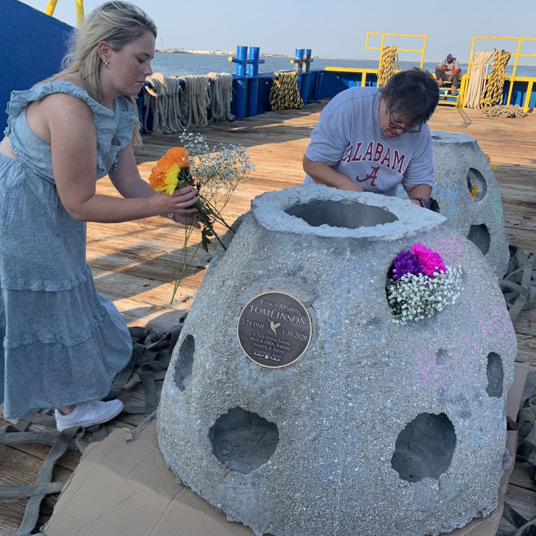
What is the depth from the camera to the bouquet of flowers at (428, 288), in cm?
183.6
